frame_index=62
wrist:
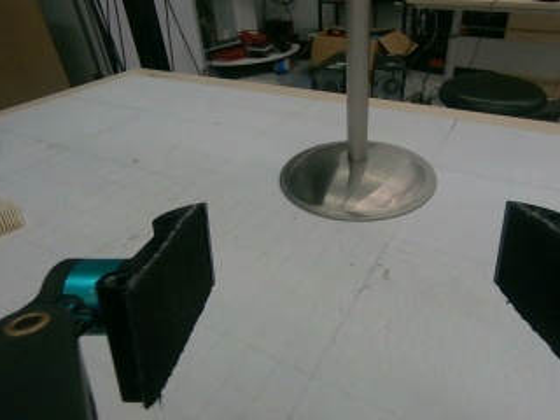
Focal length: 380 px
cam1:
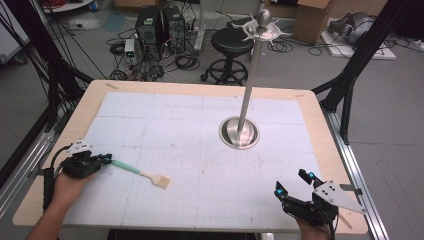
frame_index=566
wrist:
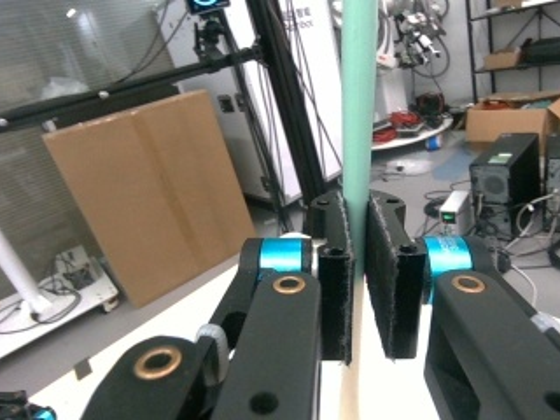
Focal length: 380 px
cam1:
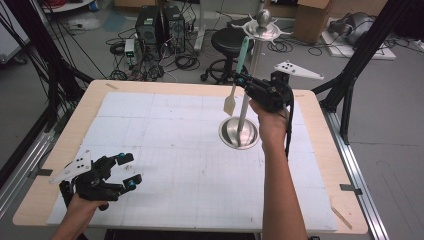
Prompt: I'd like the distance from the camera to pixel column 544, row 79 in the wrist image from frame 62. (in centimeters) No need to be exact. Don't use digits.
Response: one hundred eighty-two centimetres

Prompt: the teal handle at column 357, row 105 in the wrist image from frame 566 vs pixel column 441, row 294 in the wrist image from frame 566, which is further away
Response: the teal handle at column 357, row 105 in the wrist image from frame 566

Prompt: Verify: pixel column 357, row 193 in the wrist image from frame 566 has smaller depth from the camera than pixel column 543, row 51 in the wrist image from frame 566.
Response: yes

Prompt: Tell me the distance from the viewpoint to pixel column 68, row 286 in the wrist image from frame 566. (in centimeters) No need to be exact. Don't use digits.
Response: two hundred fifteen centimetres

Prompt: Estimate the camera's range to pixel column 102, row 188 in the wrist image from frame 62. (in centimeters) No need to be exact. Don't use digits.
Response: thirty-nine centimetres

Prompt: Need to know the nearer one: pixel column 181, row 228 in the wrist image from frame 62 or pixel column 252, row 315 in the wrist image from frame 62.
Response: pixel column 181, row 228 in the wrist image from frame 62

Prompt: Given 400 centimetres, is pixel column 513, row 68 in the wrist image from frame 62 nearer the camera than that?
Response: yes

